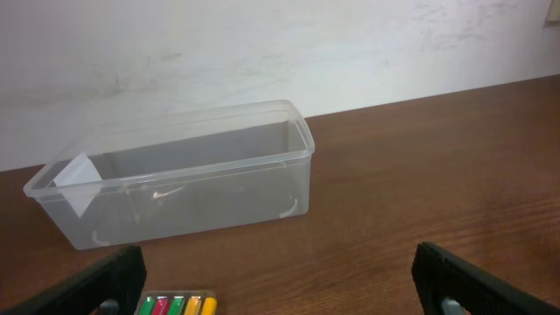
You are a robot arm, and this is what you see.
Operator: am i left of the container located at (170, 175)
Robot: no
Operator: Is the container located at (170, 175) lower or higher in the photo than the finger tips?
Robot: higher
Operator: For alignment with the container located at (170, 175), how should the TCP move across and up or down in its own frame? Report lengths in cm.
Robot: left 11.5, then down 7.4
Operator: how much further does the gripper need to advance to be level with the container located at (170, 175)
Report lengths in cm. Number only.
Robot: 18.7
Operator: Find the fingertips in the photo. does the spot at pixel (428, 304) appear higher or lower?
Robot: lower
